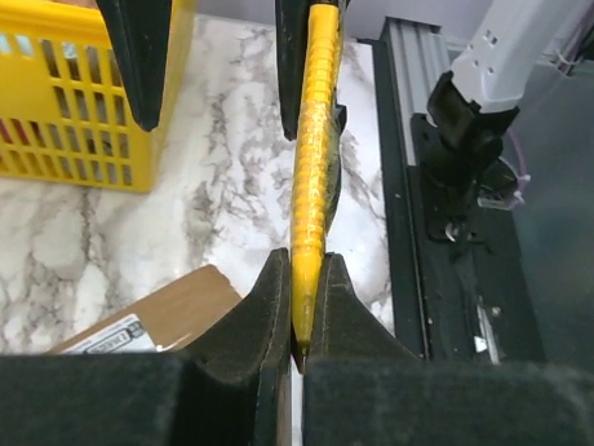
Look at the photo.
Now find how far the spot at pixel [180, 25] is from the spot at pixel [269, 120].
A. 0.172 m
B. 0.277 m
A.
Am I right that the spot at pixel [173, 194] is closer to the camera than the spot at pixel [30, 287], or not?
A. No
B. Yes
A.
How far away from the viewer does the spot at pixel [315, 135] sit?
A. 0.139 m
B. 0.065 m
A.
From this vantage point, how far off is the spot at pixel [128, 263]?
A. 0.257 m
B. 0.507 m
B.
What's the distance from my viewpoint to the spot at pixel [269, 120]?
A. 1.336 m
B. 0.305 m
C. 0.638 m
C.
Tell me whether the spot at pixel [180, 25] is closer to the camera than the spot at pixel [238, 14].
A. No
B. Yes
B.
